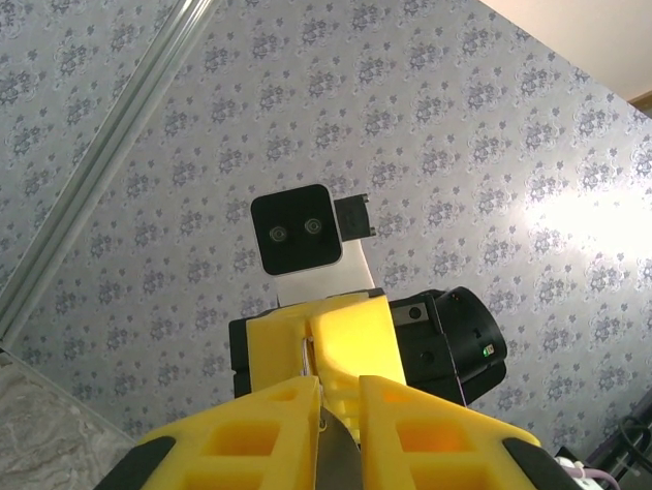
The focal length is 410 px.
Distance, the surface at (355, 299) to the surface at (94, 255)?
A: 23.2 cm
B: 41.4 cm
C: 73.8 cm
C
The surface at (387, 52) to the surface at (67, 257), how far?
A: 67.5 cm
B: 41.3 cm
A
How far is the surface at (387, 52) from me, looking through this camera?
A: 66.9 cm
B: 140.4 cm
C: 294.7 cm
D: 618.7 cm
A
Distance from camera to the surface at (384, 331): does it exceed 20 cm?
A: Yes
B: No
B
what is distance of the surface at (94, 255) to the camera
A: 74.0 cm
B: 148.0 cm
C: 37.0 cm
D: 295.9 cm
A
